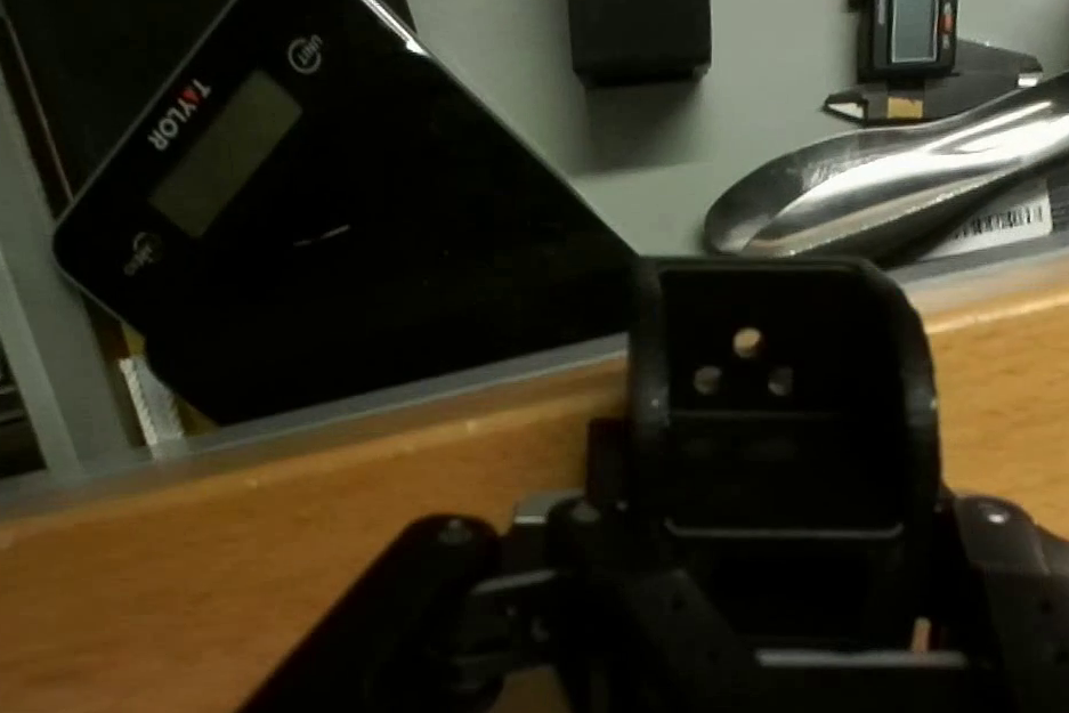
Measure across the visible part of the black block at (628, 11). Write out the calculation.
True span ≈ 4.5 cm
Edges: (569, 14), (710, 8)
Apparent span = √((710 − 569)² + (14 − 8)²) = 141 px
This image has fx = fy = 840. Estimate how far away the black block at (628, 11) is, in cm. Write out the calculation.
Distance = focal length × true span ÷ apparent span = 840 × 4.5 ÷ 141 = 26.8 cm
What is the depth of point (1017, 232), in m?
0.283
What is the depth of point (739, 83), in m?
0.310
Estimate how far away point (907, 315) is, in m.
0.135
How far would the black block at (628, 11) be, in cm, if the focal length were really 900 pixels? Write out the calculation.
Distance = focal length × true span ÷ apparent span = 900 × 4.5 ÷ 141 = 28.7 cm
